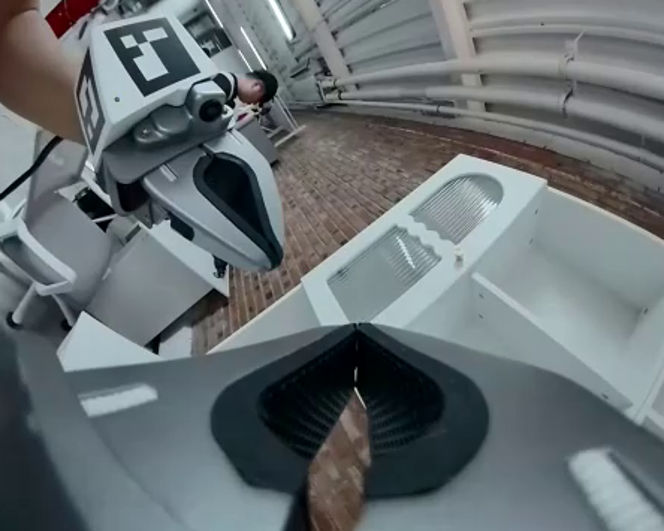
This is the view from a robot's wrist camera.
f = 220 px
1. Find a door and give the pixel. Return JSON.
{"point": [425, 232]}
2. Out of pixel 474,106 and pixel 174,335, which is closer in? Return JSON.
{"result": "pixel 474,106"}
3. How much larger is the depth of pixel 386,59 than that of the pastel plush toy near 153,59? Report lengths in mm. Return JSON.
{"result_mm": null}
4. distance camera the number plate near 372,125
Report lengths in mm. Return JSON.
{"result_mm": null}
